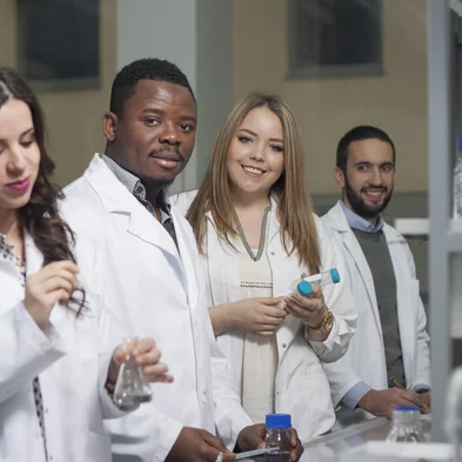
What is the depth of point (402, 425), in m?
1.97
